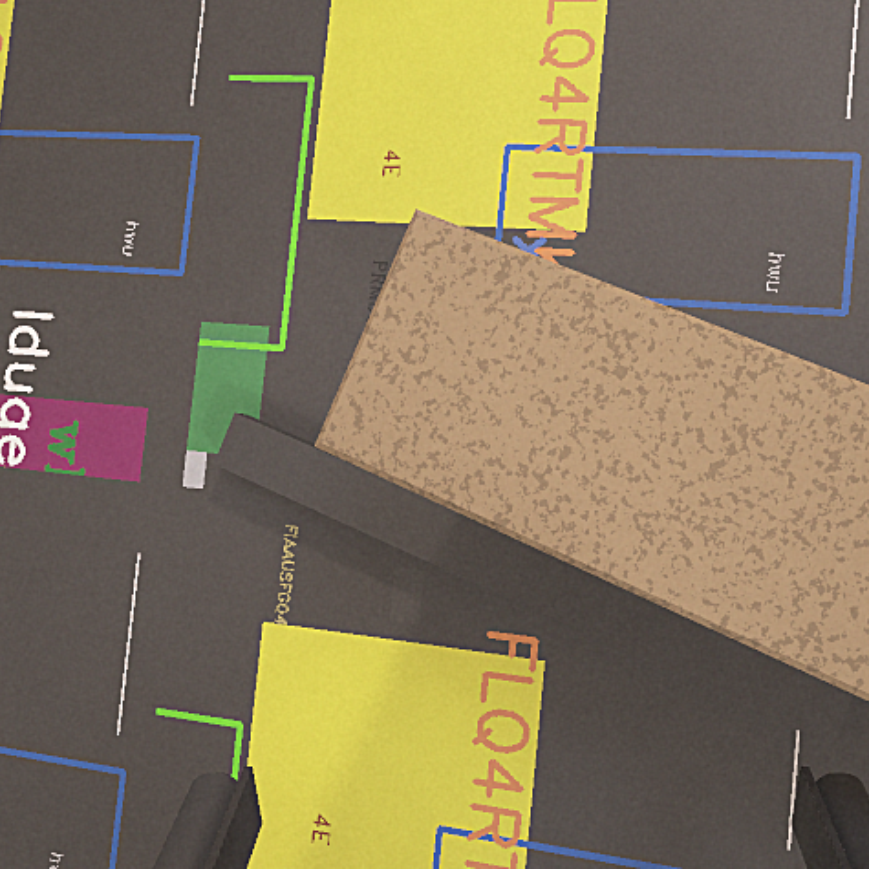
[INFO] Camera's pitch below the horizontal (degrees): 75
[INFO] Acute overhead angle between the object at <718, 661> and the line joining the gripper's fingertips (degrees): 23
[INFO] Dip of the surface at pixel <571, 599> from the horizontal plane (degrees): 0
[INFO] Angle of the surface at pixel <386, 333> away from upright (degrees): 90
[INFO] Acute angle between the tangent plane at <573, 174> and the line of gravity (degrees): 90
